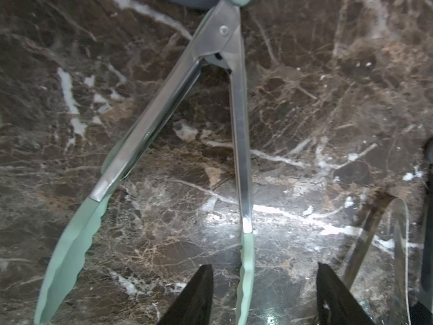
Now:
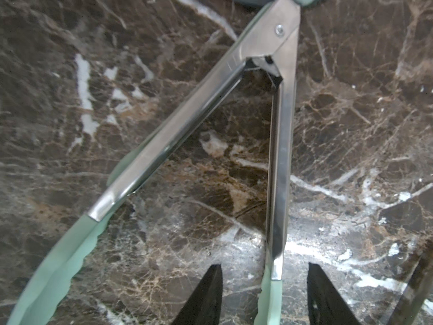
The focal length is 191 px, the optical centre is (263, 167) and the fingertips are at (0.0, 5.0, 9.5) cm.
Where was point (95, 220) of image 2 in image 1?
[96, 200]
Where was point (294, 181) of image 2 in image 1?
[257, 154]
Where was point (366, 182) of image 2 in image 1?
[318, 149]
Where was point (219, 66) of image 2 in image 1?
[178, 65]
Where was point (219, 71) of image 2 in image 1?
[179, 70]
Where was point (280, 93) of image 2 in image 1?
[232, 83]
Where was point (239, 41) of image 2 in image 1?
[192, 43]
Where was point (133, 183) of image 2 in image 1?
[121, 170]
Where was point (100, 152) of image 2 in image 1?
[91, 148]
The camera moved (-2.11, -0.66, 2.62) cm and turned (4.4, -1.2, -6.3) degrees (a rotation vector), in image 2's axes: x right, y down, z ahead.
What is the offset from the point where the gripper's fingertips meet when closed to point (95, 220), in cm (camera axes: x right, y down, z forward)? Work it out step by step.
Same point in image 1: (96, 200)
Lens distortion: small
With the camera's turn undone = (96, 200) rotated by (-4.4, 1.2, 6.3) degrees = (98, 196)
Disparity in y = 196 - 220 = -24 px
Pixels from centre = 196 - 167 = 29 px
Depth = (focal length * move down - pixels from centre * move ahead) / disparity = (191 * (-0.66) - 29 * 2.62) / (-24) = (-126.06 - 75.98) / (-24) = -202.04 / (-24) = 8.4 cm
Right of the camera ~ -7.5 cm
Down from the camera ~ 2.2 cm
Offset = (right, down, depth) - fingertips = (-7.5, 2.2, 8.4) - (0.0, 5.0, 9.5) = (-7.5, -2.8, -1.1) cm
If I closed now, would that point be between the fingertips? no
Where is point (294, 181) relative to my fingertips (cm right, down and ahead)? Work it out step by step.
Same point in image 1: (257, 154)
Lens distortion: small
With the camera's turn undone = (257, 154) rotated by (-4.4, 1.2, 6.3) degrees = (262, 168)
Disparity in x = 262 - 294 = -32 px
Pixels from centre = 262 - 263 = -1 px
Depth = (focal length * move right - pixels from centre * move ahead) / disparity = (191 * (-2.11) - (-1) * 2.62) / (-32) = (-403.01 - (-2.62)) / (-32) = -400.39 / (-32) = 12.5 cm
Right of the camera = (x - centre x) * depth / focal length = (294 - 263) * 12.5 / 191 = 2.0 cm
Down from the camera = (y - centre y) * depth / focal length = (181 - 167) * 12.5 / 191 = 0.9 cm
Offset = (right, down, depth) - fingertips = (2.0, 0.9, 12.5) - (0.0, 5.0, 9.5) = (2.0, -4.1, 3.0) cm
If I closed now, would that point be between the fingertips? no
